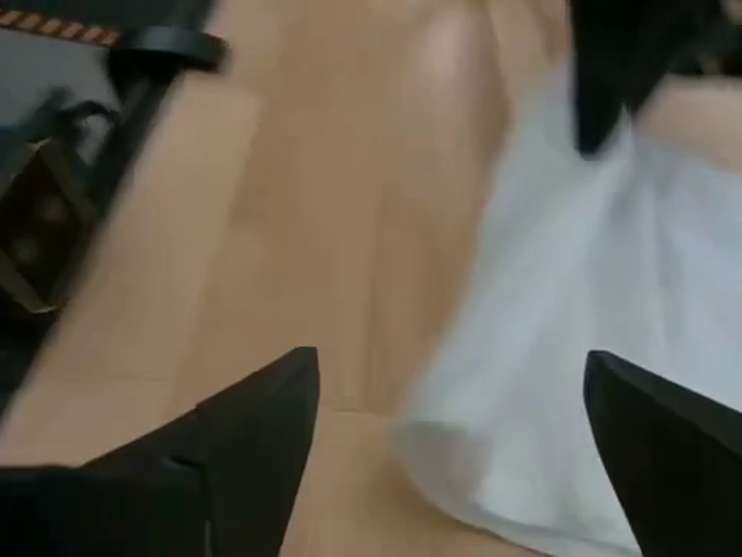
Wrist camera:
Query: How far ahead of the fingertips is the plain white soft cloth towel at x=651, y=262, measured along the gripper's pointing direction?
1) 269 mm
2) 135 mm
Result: 2
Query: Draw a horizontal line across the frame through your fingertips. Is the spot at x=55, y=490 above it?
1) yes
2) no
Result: 2
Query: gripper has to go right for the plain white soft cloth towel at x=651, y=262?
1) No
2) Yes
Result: 2
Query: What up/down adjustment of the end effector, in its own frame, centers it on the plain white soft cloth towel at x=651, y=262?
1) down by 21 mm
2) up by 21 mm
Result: 1
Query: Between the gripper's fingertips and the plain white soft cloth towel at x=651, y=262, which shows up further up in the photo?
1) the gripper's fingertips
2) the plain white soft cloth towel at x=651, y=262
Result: 2
